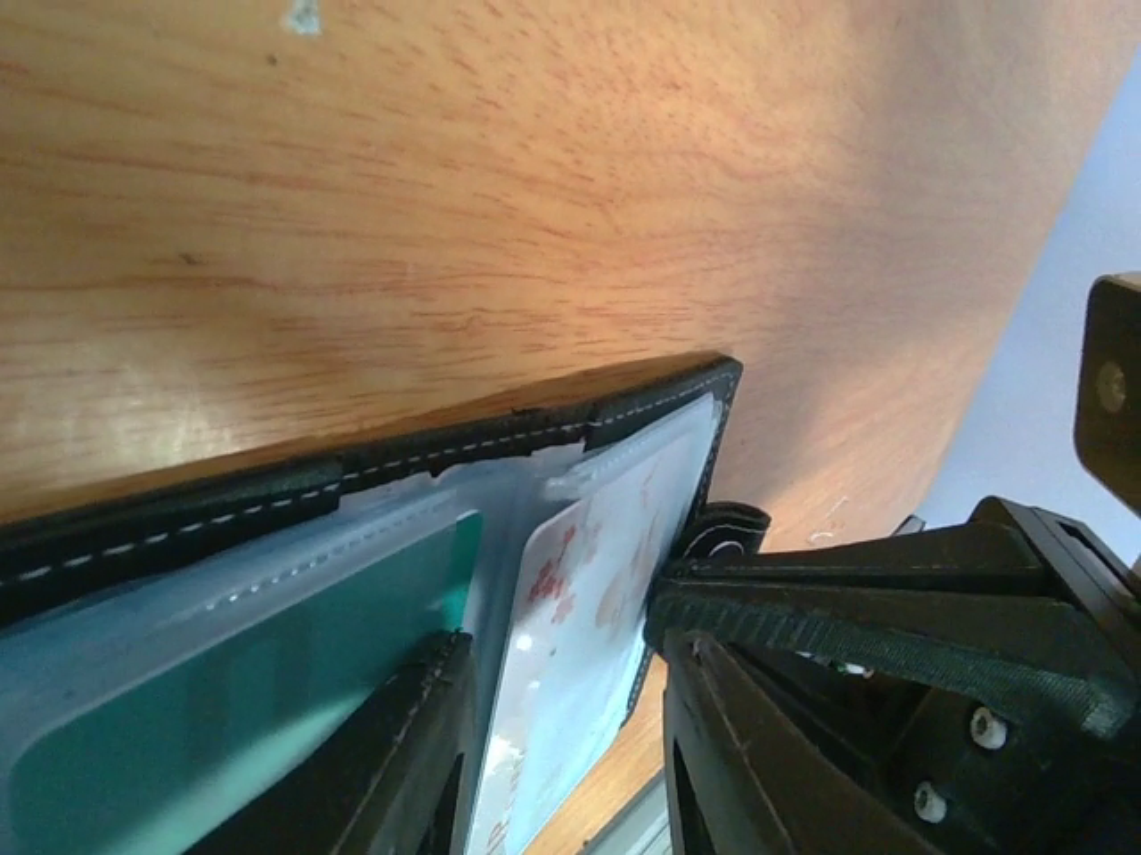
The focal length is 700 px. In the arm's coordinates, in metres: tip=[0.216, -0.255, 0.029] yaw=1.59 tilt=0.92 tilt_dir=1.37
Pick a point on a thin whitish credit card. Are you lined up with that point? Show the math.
Thin whitish credit card: pixel (592, 560)
Where the gripper would land if lowered straight down: (516, 632)
Offset right in the image ≈ 0.020 m
Offset up in the image ≈ -0.001 m
Image right, in the arm's axes = (cos(yaw), sin(yaw)) = (cos(1.59), sin(1.59)) = (-0.019, 1.000)
Image up, in the arm's axes = (-sin(yaw), cos(yaw)) = (-1.000, -0.019)
Move = offset right × image right + offset up × image up = 0.020 × (-0.019, 1.000) + (-0.001) × (-1.000, -0.019) = (0.001, 0.020) m
Goal = tip + move = (0.216, -0.255) + (0.001, 0.020) = (0.217, -0.235) m
Length of the move = √(0.001² + 0.020²) = 0.02002 m
Lined up (within 0.02 m)? 0.02002 ≥ 0.02, so no
